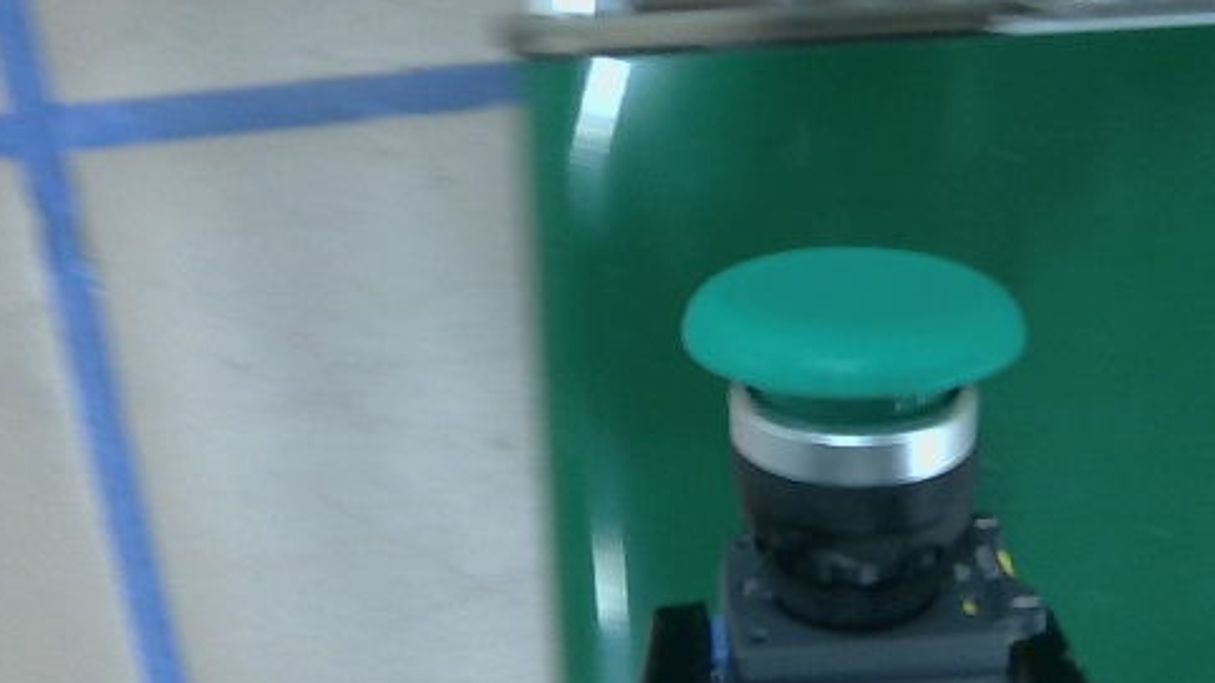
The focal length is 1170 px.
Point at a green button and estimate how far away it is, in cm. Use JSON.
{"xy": [815, 326], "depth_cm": 14.2}
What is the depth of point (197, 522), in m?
0.275
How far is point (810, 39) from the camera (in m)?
0.189
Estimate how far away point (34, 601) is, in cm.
27.6
